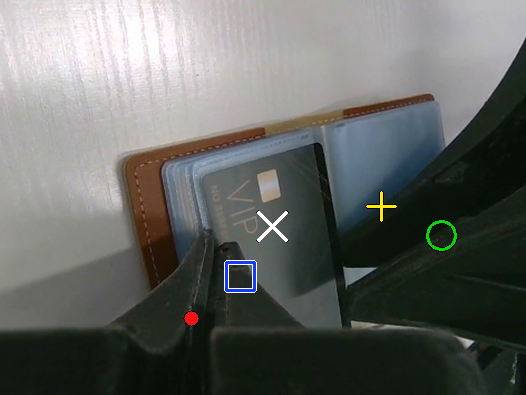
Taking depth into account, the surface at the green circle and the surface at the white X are 5.7cm apart.
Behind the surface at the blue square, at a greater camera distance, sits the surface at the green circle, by 3.7cm.
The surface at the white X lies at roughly 16.2cm from the camera.
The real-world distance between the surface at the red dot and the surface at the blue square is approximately 2.6cm.
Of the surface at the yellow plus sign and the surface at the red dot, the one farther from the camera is the surface at the yellow plus sign.
